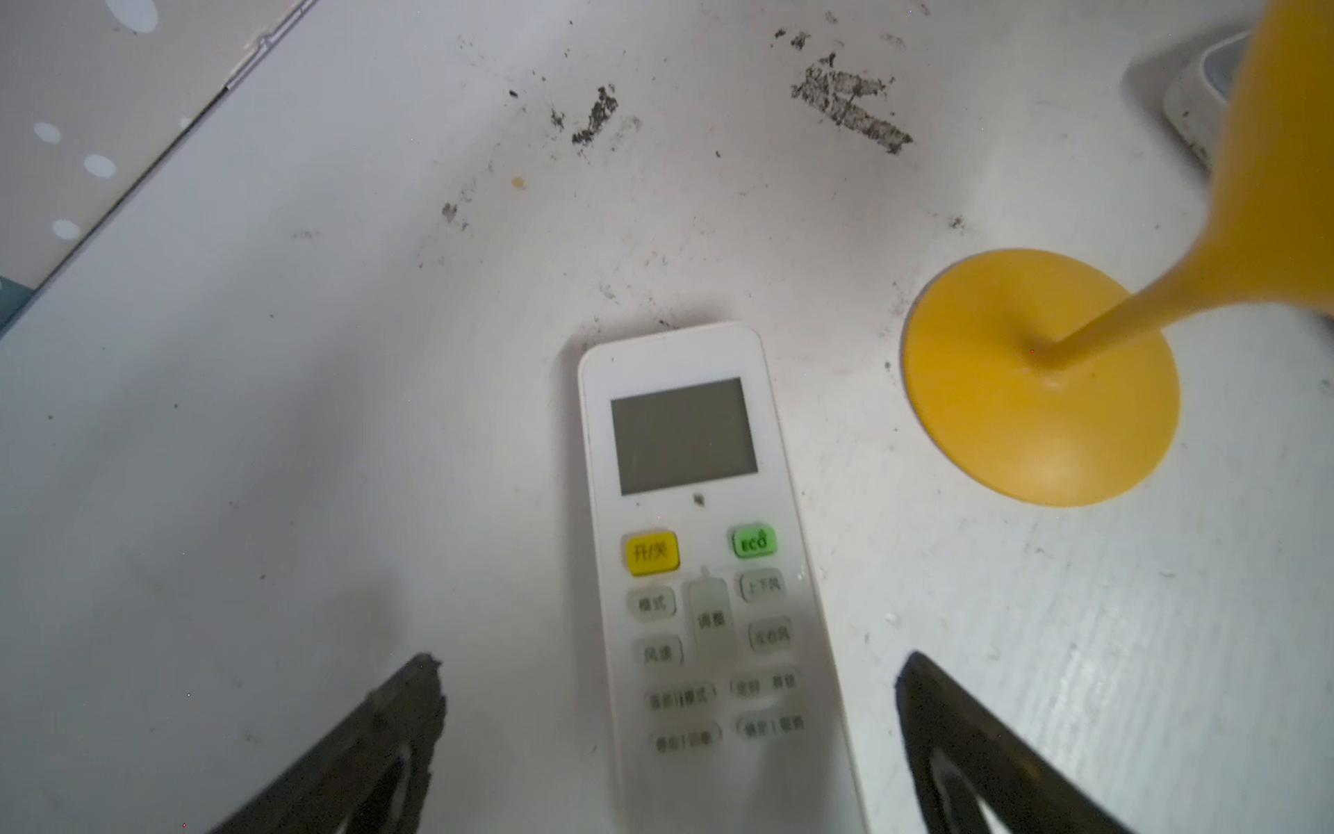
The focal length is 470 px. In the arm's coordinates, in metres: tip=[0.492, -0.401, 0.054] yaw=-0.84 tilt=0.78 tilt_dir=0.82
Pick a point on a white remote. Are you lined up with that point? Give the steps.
White remote: at (693, 550)
Going straight down, the gripper lands at: (667, 660)
Error right in the picture ~ 0.006 m
Error up in the picture ~ 0.024 m
Picture right, in the arm's axes = (cos(yaw), sin(yaw)) = (cos(-0.84), sin(-0.84)) = (0.667, -0.745)
Picture up, in the arm's axes = (-sin(yaw), cos(yaw)) = (0.745, 0.667)
Move = error right * picture right + error up * picture up = 0.006 * (0.667, -0.745) + 0.024 * (0.745, 0.667) = (0.022, 0.012) m
Goal = tip + move = (0.492, -0.401) + (0.022, 0.012) = (0.514, -0.389) m
Length of the move = sqrt(0.022**2 + 0.012**2) = 0.025 m
Lined up (within 0.02 m)? 0.025 >= 0.02, so no
